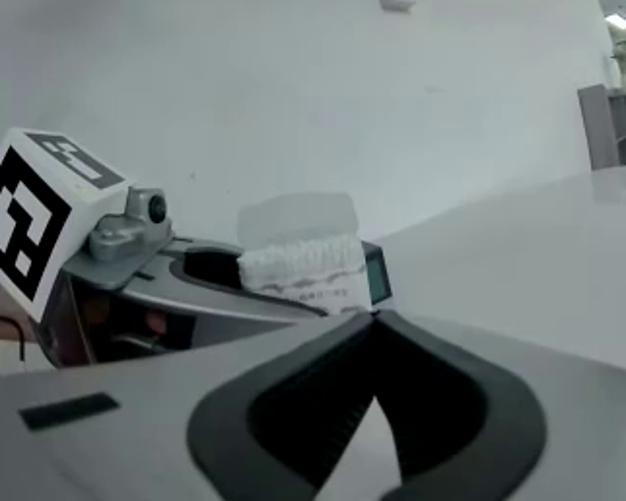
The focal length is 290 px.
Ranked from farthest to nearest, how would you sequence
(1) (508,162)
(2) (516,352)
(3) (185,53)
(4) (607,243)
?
(1) (508,162) → (3) (185,53) → (4) (607,243) → (2) (516,352)

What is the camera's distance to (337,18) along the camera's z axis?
0.499m

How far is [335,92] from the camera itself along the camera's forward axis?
21.13 inches

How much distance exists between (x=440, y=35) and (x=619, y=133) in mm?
1003

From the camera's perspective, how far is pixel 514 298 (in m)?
0.287

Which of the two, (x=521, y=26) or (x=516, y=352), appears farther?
(x=521, y=26)

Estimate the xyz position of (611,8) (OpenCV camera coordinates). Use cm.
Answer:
(372.8, -281.6, 162.3)

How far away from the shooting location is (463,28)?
0.586m

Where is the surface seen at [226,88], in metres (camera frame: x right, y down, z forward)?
(-0.170, -0.283, 0.482)

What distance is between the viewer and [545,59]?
0.711m

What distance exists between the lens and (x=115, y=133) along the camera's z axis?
0.450 meters

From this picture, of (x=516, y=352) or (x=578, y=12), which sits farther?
(x=578, y=12)

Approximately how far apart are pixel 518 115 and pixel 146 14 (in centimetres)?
101.4

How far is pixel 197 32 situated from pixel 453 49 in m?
0.637

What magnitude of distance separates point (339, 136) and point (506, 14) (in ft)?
2.614

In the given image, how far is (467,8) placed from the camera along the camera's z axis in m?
0.578

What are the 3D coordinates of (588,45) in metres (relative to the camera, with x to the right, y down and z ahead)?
(1.353, -0.938, 0.804)

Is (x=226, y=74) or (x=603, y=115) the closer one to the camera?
(x=226, y=74)

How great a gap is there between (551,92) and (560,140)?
0.635 ft

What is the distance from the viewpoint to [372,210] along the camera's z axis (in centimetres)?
61.2

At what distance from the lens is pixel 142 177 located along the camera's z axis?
0.479m

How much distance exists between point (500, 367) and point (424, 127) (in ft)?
2.170

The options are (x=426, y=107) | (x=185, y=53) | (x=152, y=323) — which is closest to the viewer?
(x=152, y=323)
